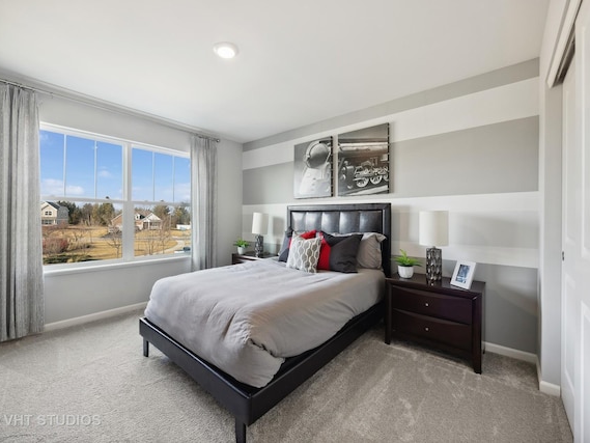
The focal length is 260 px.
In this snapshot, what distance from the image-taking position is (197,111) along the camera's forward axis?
3381mm

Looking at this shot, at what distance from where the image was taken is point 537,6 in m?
1.77

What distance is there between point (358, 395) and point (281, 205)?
2.88m

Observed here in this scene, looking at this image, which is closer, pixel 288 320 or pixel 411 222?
pixel 288 320

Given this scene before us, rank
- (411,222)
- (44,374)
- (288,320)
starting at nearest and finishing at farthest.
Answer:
(288,320), (44,374), (411,222)

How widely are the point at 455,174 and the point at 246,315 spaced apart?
2.46 m

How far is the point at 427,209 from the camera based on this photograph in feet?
9.40

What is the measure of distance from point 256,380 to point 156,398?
879mm

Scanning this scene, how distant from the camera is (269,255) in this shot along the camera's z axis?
4158 millimetres

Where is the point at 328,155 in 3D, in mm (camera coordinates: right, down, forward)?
(449, -918, 3654)

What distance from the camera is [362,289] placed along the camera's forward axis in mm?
2447

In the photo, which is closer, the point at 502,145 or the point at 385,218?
the point at 502,145

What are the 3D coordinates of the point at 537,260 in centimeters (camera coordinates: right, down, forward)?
(206, 34, 232)

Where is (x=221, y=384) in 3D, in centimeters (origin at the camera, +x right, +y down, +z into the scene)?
(-44, 97, 155)

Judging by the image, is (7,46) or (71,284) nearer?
(7,46)

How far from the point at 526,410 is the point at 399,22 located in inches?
108

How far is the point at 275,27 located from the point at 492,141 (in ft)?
7.16

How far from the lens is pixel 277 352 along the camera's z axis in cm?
156

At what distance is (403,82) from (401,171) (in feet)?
3.00

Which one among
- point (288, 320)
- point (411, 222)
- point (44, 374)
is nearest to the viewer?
point (288, 320)

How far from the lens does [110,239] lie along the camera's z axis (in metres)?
3.33

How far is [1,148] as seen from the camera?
240 centimetres

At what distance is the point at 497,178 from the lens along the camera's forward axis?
8.21ft
